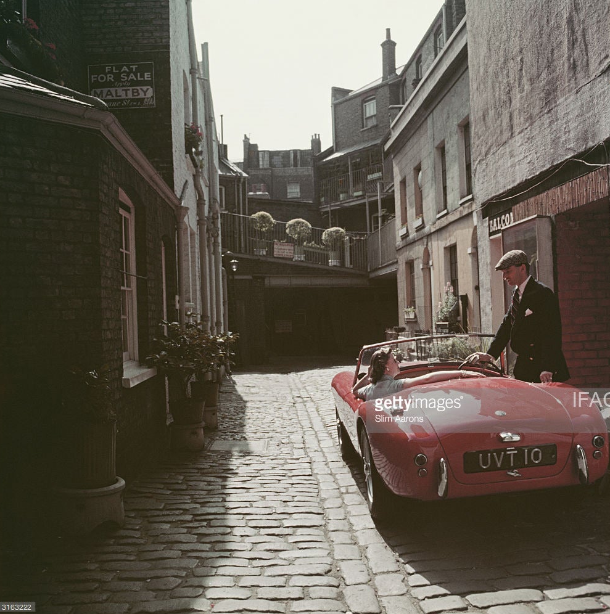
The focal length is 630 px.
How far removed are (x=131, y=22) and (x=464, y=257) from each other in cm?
794

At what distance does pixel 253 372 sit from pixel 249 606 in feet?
53.3

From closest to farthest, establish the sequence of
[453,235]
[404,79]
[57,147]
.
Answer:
[57,147]
[453,235]
[404,79]

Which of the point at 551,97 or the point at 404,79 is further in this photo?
the point at 404,79

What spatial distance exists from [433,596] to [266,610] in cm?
89

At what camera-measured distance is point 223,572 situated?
3.83m

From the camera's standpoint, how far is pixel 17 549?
426 cm

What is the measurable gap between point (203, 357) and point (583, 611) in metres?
5.27

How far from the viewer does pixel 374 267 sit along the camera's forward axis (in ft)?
82.8

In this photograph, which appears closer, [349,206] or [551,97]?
[551,97]

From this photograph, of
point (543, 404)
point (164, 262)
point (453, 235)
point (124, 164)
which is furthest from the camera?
point (453, 235)

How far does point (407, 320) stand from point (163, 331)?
11680 mm

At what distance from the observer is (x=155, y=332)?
26.1ft

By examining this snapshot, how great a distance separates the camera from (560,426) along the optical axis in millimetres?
4046

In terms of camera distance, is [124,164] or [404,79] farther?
[404,79]

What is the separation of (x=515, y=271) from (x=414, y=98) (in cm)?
1274

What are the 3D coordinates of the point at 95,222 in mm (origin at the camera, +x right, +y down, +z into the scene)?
(-1811, -733, 5431)

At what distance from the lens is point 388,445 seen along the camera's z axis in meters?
4.17

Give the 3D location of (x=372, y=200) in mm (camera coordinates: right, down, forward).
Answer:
(3458, -5506, 32321)

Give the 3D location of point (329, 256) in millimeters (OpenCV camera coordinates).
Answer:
(1026, -2118, 26148)

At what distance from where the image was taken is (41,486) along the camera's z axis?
491cm

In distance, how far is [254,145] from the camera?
47.5 meters

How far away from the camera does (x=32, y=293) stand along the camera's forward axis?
4981 mm
